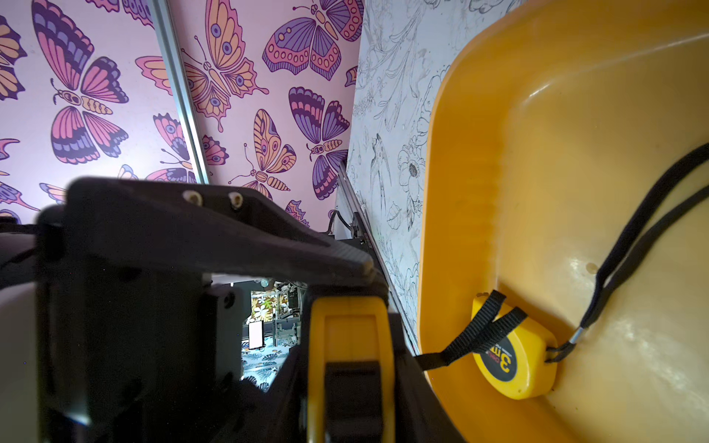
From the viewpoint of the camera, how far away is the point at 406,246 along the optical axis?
37.3cm

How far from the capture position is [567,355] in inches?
6.08

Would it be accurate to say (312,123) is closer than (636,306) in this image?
No

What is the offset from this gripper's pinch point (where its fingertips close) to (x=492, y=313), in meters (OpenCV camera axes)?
(0.096, 0.010, 0.072)

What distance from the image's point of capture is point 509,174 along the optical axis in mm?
191

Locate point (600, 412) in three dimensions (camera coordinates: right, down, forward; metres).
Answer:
(0.147, 0.106, 0.145)

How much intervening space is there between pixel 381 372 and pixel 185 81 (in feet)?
2.230

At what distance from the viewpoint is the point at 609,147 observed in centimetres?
13.4

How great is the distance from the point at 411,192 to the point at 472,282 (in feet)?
0.532

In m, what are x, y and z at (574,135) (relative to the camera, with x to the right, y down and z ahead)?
(0.136, -0.046, 0.149)

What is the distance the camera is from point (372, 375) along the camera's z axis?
6.9cm

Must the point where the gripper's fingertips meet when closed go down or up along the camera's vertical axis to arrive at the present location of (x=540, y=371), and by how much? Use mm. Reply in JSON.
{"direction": "down", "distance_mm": 43}

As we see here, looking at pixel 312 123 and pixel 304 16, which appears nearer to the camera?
pixel 304 16

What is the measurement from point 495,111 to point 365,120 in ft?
1.200

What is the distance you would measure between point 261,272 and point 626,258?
0.180 meters

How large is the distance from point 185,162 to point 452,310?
28.28 inches

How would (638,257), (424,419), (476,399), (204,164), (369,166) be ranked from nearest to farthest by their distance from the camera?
(424,419)
(638,257)
(476,399)
(369,166)
(204,164)

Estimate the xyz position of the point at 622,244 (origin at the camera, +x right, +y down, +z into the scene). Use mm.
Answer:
(143, 14, 130)

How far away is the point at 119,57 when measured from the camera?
1.688 ft

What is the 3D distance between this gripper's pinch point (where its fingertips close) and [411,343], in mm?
321

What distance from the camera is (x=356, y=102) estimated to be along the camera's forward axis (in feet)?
1.893

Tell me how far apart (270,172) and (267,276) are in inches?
27.92

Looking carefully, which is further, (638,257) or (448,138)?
(448,138)

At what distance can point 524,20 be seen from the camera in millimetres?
123

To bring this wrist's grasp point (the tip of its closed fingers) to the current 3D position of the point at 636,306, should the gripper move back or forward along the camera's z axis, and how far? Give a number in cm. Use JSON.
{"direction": "forward", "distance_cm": 3.3}

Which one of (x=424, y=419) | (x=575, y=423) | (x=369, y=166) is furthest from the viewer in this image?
(x=369, y=166)

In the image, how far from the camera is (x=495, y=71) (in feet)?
0.511
